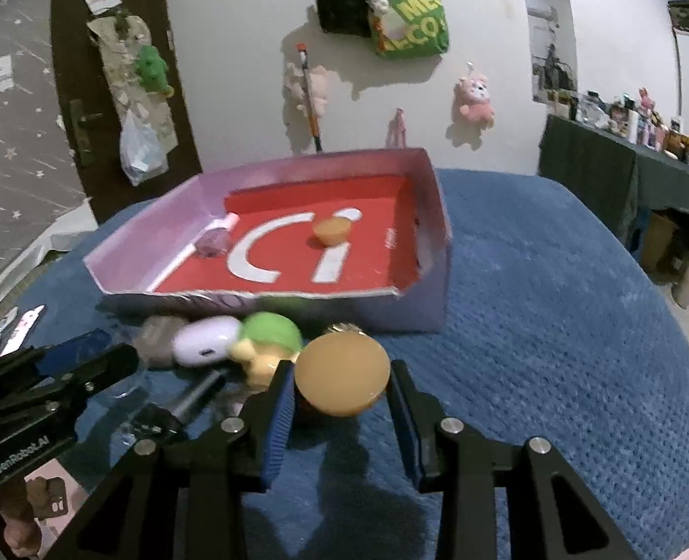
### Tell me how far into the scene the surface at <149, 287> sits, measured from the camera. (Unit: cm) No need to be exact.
29 centimeters.

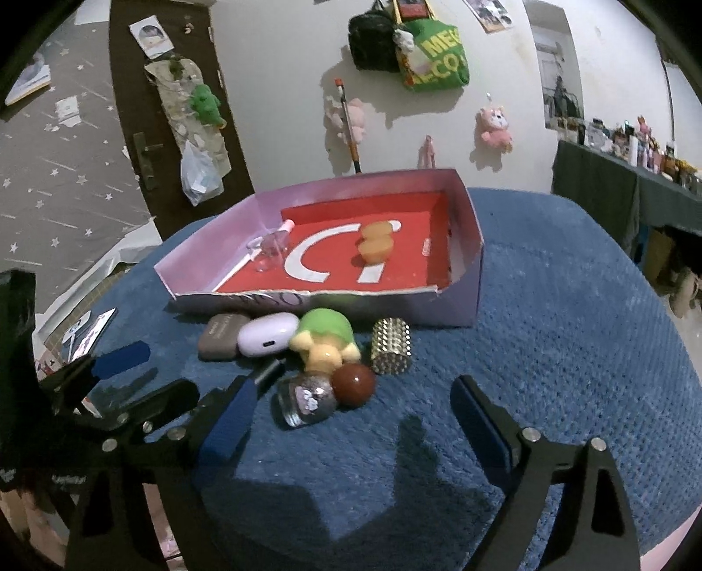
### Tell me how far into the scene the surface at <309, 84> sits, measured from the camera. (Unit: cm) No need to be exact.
106 centimeters.

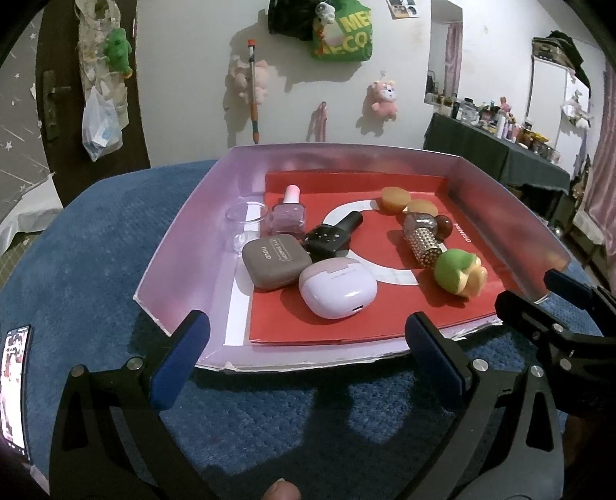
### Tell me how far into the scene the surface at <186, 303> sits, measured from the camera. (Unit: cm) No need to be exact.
13 centimeters.

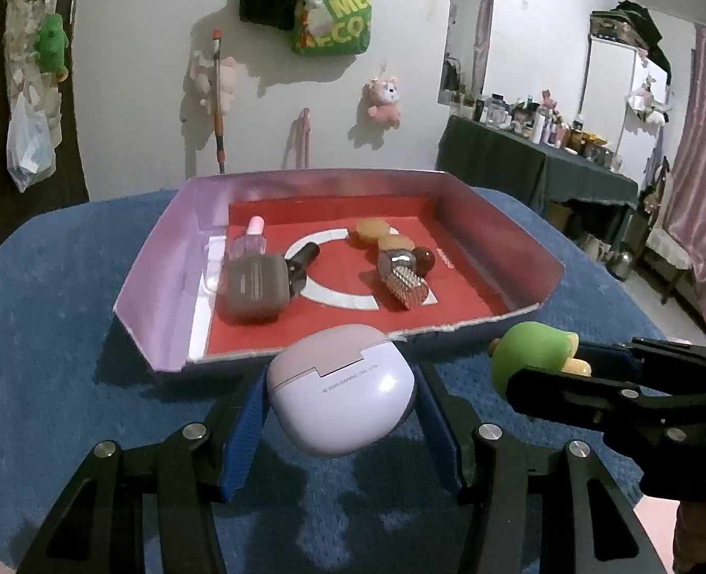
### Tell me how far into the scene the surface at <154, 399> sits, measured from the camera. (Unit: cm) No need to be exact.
17 centimeters.

